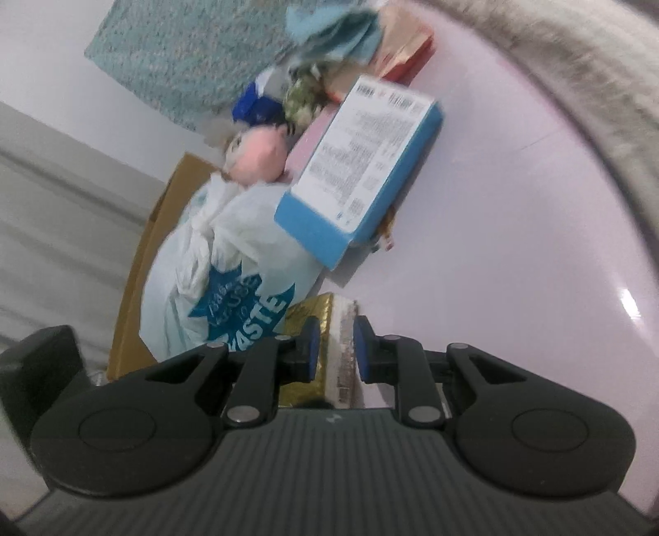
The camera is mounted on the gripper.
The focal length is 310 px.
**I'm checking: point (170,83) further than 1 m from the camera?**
yes

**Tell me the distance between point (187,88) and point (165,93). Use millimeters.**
around 165 mm

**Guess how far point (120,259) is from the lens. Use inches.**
around 57.9 in

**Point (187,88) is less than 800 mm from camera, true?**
no

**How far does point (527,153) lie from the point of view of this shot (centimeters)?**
around 16.2 cm

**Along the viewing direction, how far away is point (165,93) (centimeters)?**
around 164.0 cm

